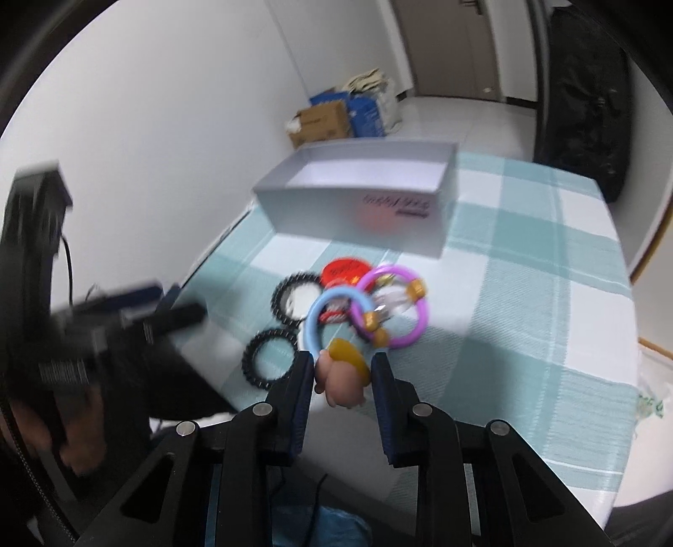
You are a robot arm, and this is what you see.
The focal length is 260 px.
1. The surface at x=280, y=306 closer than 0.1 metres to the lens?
No.
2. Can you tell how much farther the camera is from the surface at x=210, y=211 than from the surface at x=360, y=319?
~0.767 metres.
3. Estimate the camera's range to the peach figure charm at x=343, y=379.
~0.101 metres.
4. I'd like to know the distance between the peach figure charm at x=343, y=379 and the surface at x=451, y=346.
~0.082 metres.
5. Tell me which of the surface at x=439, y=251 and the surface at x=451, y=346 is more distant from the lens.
The surface at x=439, y=251.
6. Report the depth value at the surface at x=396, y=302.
~0.180 metres.
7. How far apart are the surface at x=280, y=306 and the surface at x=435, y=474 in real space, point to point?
~0.174 metres.
